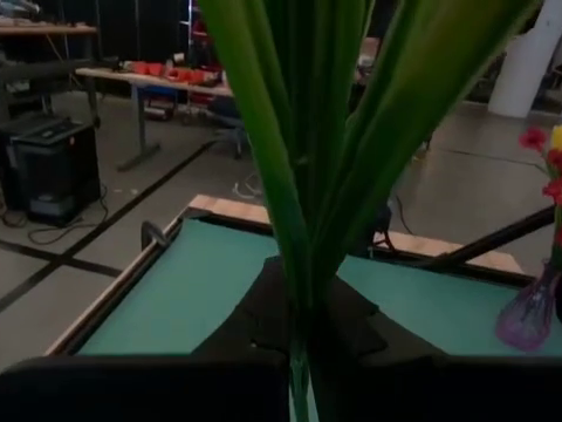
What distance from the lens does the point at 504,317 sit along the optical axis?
2.087ft

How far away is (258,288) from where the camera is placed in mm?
85

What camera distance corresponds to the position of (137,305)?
0.595m

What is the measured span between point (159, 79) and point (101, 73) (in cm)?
50.5

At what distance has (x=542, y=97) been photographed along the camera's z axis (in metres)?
5.216

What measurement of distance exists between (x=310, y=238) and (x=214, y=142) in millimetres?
4141

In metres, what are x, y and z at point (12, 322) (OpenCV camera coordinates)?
(-1.214, 0.505, 1.642)

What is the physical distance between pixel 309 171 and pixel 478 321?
684 mm

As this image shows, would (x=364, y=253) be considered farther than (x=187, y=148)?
No

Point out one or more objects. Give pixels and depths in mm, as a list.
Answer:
- leaves (327, 152): 83 mm

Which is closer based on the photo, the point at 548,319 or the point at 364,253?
the point at 548,319

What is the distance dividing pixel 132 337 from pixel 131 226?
2.060m

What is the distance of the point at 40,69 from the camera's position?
11.059 feet

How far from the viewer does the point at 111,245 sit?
7.372 ft

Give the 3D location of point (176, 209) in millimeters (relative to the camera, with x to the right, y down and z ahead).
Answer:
(-763, -12, 2725)

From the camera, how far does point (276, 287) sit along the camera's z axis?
86mm

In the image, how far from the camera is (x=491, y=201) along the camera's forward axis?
3.436m

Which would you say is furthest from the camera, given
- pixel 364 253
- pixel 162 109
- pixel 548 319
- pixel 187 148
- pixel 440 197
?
pixel 162 109
